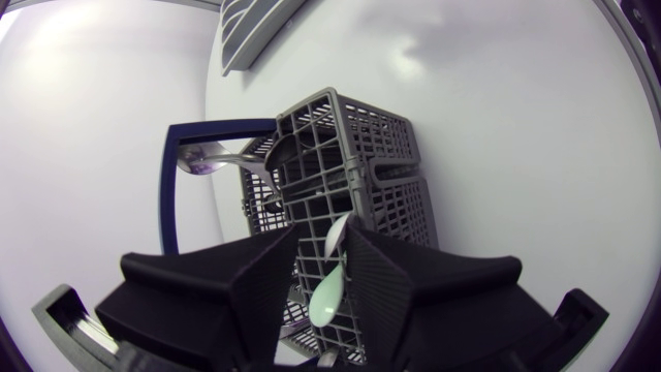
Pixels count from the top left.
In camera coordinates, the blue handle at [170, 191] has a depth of 5 in.
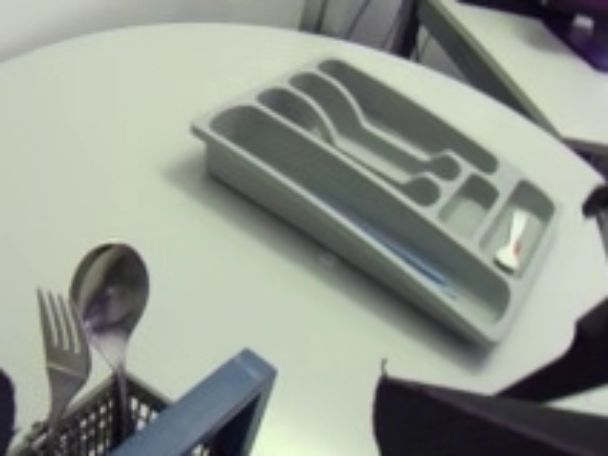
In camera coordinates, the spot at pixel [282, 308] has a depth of 22 in.
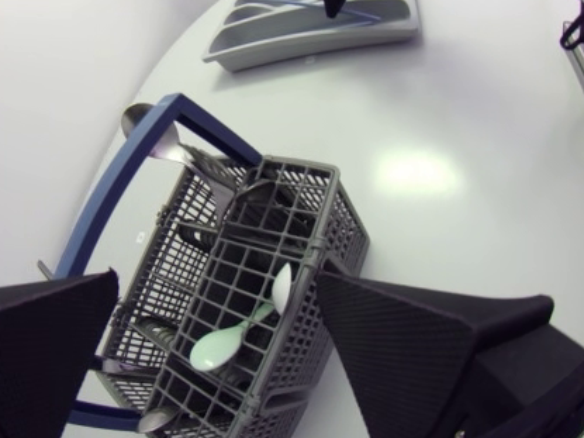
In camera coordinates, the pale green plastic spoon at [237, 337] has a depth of 7 in.
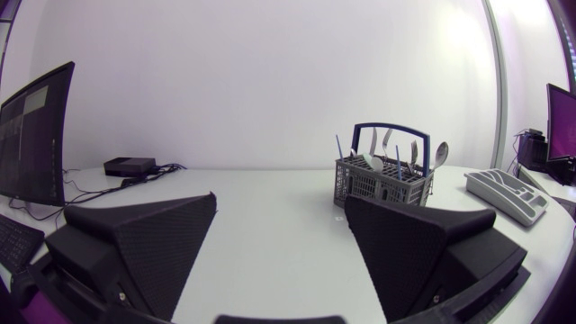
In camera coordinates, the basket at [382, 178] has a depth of 15 in.
